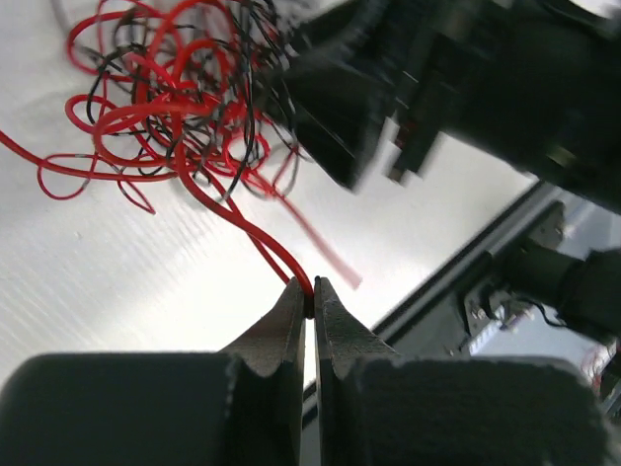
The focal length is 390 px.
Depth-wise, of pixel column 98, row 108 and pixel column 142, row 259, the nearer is pixel column 98, row 108.
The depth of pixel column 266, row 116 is 20 cm.
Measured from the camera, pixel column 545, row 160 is 14 cm away.
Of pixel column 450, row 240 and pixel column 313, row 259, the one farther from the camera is pixel column 450, row 240.
